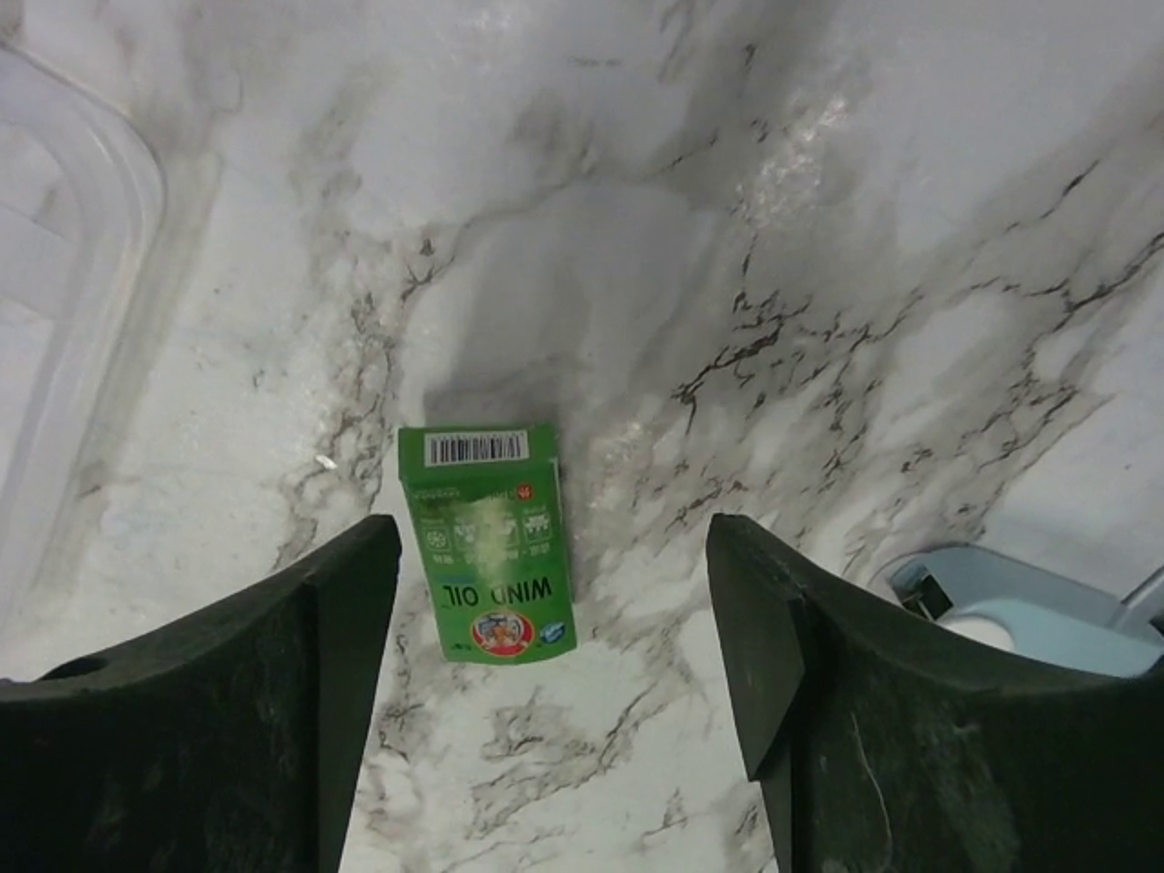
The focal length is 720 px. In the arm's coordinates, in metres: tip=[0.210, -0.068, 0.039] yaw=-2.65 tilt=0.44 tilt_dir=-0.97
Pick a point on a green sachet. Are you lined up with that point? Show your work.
Green sachet: at (488, 542)
Spot straight below the gripper: (555, 506)
Error right in the image ≈ -0.015 m
Error up in the image ≈ -0.008 m
Image right, in the arm's axes = (cos(yaw), sin(yaw)) = (cos(-2.65), sin(-2.65)) = (-0.882, -0.472)
Image up, in the arm's axes = (-sin(yaw), cos(yaw)) = (0.472, -0.882)
Move = error right × image right + error up × image up = -0.015 × (-0.882, -0.472) + (-0.008) × (0.472, -0.882) = (0.009, 0.014) m
Goal = tip + move = (0.210, -0.068) + (0.009, 0.014) = (0.219, -0.054) m
Length of the move = √(0.009² + 0.014²) = 0.017 m
Lined up (within 0.02 m)? 0.017 < 0.02, so yes
